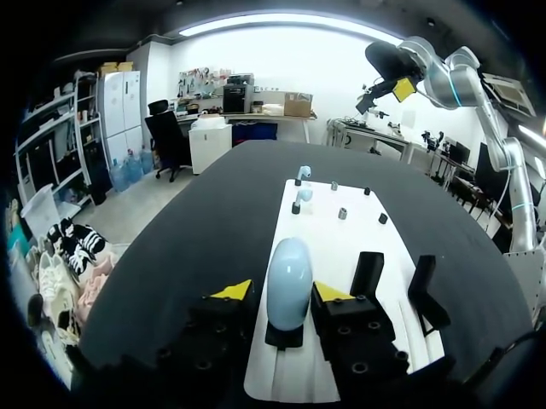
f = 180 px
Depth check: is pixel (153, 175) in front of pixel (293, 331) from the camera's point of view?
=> No.
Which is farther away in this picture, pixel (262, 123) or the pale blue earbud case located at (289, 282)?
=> Pixel (262, 123).
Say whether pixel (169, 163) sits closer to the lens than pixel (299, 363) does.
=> No.
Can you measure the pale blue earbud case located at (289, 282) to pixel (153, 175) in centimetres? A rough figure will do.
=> ~301 centimeters.
